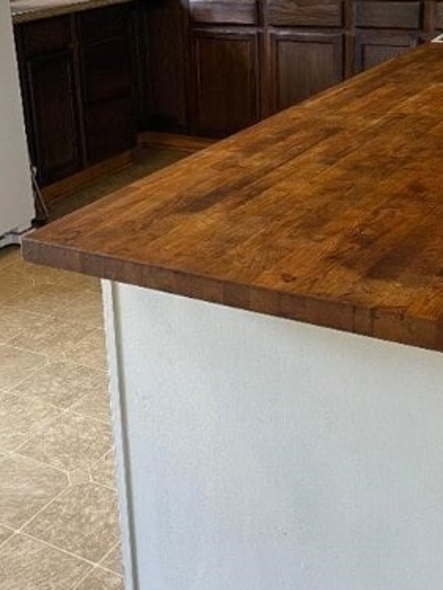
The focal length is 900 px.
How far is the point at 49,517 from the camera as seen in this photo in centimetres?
219

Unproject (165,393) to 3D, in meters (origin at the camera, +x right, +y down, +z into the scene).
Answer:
(-0.08, 0.15, 1.39)

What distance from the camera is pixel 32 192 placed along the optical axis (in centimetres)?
382

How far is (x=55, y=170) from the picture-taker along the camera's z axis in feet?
13.8

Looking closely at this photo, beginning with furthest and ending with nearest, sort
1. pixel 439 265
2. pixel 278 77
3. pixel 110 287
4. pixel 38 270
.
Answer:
1. pixel 278 77
2. pixel 38 270
3. pixel 110 287
4. pixel 439 265

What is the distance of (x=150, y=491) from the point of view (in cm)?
150

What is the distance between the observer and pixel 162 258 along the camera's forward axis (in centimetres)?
117

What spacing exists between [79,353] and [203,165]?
152cm

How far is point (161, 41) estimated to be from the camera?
468cm

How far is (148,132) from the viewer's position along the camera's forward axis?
4927 mm

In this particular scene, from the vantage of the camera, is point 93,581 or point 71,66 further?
point 71,66

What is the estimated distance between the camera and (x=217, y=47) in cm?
454

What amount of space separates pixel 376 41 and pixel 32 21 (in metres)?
1.58

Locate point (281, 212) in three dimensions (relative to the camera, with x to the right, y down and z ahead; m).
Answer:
(0.09, -0.12, 1.30)

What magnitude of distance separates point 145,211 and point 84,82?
310 centimetres

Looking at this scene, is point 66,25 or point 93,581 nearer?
point 93,581

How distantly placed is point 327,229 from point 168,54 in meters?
3.69

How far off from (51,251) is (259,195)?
1.10 ft

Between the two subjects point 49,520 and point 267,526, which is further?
point 49,520

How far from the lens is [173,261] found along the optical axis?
3.81ft

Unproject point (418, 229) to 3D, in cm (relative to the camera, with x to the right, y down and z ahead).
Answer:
(26, -9, 121)

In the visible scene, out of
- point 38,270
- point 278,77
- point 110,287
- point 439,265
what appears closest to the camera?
point 439,265

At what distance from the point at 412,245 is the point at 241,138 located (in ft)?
1.90
